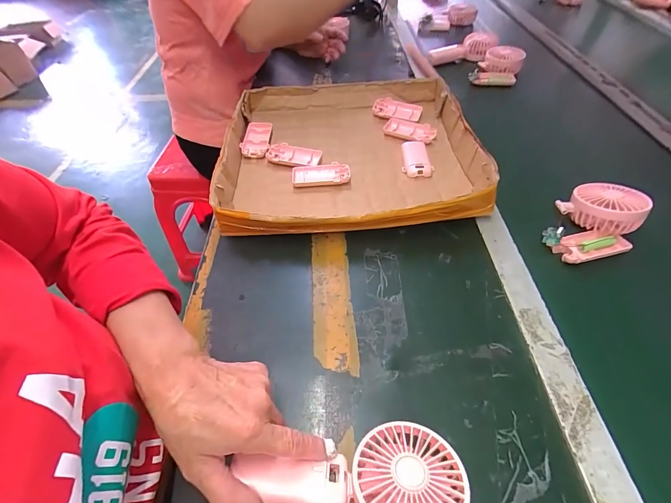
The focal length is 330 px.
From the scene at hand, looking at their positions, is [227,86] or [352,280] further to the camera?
[227,86]

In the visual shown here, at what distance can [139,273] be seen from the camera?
0.968ft

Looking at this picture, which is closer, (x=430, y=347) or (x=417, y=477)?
(x=417, y=477)

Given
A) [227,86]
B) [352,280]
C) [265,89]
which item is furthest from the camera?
[227,86]

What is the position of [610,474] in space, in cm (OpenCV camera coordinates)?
(24.1, 19.5, 29.3)

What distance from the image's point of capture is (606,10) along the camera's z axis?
3.781 feet

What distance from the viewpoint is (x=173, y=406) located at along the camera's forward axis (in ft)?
0.782

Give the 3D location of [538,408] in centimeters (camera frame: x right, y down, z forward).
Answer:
(20.3, 15.7, 33.5)

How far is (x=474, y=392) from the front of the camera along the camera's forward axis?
34.6 centimetres

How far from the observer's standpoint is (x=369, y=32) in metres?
1.065

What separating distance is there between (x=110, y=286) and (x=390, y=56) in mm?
826

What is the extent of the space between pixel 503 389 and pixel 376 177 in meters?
0.369

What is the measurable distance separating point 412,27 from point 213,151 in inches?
30.91

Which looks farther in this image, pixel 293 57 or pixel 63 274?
pixel 293 57

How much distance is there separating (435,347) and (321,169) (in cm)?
33.3

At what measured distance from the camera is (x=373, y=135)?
634mm

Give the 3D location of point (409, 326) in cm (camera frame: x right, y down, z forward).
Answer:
(8.8, 8.9, 39.6)

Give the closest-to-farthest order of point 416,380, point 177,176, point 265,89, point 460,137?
point 416,380, point 460,137, point 265,89, point 177,176

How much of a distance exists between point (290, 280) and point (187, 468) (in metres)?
0.240

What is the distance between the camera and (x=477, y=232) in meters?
0.480

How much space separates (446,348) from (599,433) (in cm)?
15.0

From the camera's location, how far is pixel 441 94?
61.5 cm

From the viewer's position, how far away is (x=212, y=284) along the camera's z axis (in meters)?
0.434
